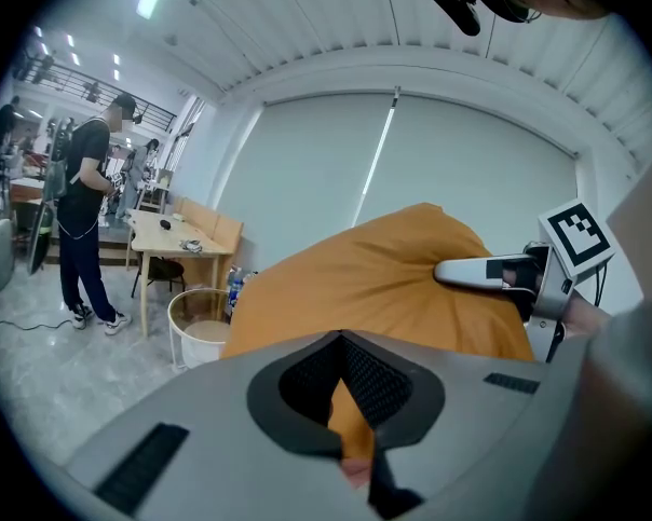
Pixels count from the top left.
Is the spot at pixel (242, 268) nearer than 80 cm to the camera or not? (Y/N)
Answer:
N
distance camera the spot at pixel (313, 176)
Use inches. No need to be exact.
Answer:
51 in
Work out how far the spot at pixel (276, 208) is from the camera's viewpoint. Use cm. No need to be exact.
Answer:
145 cm
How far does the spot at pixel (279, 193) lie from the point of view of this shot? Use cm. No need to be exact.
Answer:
144 cm
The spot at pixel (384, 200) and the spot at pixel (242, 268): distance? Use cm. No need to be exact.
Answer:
149 cm
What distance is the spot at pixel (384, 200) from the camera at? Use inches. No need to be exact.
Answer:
41 in
